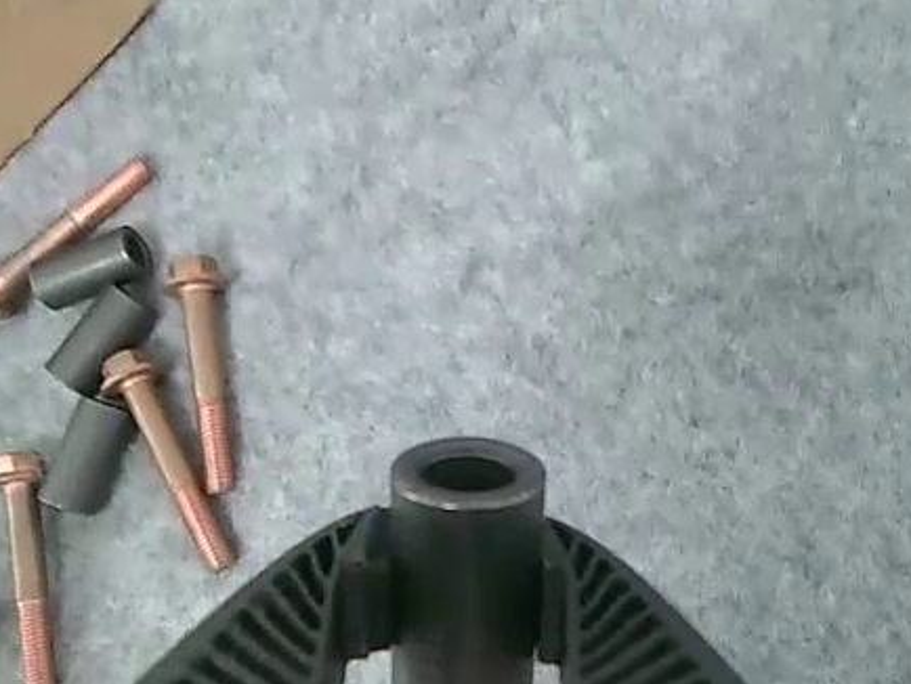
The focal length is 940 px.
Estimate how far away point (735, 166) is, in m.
0.284
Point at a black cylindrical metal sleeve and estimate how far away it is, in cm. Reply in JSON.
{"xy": [469, 496], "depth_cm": 12.0}
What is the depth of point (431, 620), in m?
0.123
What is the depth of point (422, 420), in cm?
28.7
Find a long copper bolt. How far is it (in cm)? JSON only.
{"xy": [129, 374], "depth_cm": 29.2}
